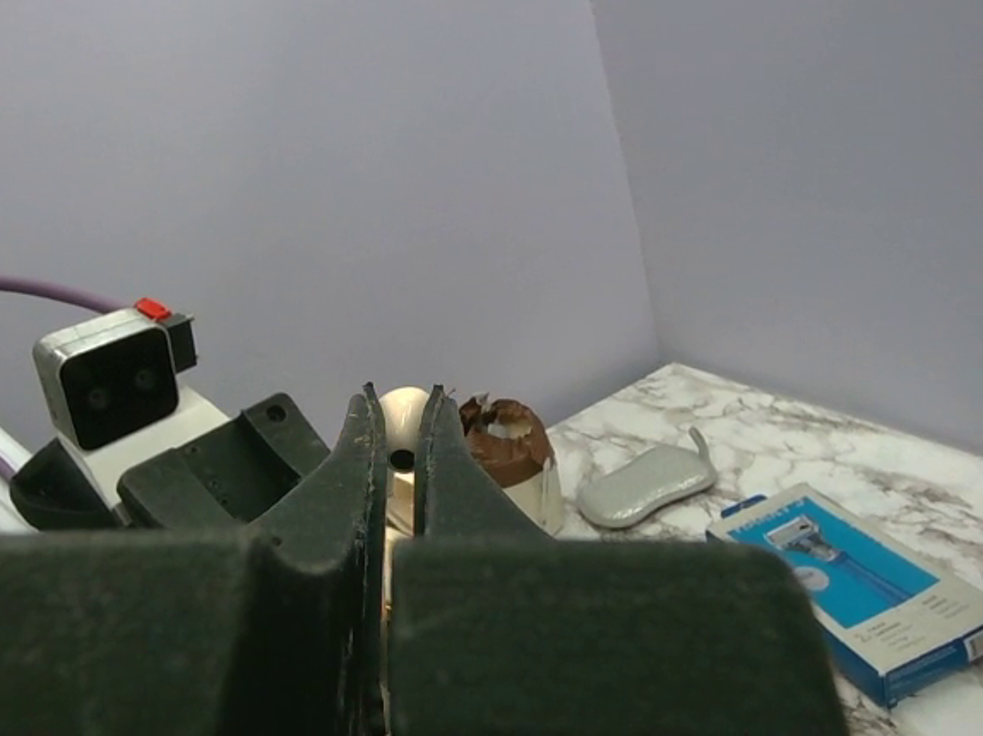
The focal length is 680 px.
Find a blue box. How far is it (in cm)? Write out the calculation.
Position in the image: (901, 620)
Endpoints: (774, 494), (951, 671)
Span in the image = √((951 − 774)² + (671 − 494)²) = 250 px
Actual span ≈ 19.1 cm
Distance from the camera = focal length × actual span ÷ span in the image = 680 × 19.1 ÷ 250 = 52.0 cm
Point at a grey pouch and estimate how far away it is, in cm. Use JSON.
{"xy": [665, 474], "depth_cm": 73.1}
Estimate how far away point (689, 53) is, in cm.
78.5
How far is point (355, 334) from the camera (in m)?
0.817
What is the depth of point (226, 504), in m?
0.234
